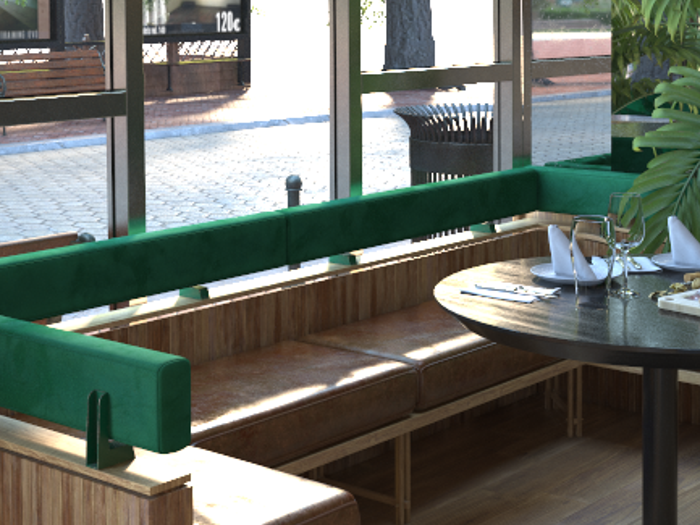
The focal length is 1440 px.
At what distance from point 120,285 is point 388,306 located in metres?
1.18

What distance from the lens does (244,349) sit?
422 centimetres

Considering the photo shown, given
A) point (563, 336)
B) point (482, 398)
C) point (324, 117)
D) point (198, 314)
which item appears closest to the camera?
point (563, 336)

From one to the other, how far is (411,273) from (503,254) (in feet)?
1.79

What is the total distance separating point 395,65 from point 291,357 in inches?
51.2

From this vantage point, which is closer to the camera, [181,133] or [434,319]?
[181,133]

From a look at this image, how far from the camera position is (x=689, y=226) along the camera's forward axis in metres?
4.83

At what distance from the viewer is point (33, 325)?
9.32 feet

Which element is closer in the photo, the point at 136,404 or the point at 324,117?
the point at 136,404

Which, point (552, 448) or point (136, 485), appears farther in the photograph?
point (552, 448)

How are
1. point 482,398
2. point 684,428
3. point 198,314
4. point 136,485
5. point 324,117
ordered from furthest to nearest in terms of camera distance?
point 684,428
point 324,117
point 482,398
point 198,314
point 136,485

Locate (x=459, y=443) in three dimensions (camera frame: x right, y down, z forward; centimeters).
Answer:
(36, 59, 490)

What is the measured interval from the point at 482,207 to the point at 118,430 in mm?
2639

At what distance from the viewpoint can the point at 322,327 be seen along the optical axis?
14.7ft

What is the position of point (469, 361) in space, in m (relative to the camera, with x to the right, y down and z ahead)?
(0.34, 0.28, 4.24)

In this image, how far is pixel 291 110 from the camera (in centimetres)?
455

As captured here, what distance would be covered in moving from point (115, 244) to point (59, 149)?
0.31m

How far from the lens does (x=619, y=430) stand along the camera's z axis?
5.04 m

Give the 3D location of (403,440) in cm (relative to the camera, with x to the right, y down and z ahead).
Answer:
(15, 49, 412)

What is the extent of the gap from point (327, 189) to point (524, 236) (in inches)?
36.8

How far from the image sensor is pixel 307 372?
394cm

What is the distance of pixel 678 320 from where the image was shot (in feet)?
10.8

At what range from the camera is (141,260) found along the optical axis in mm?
3853
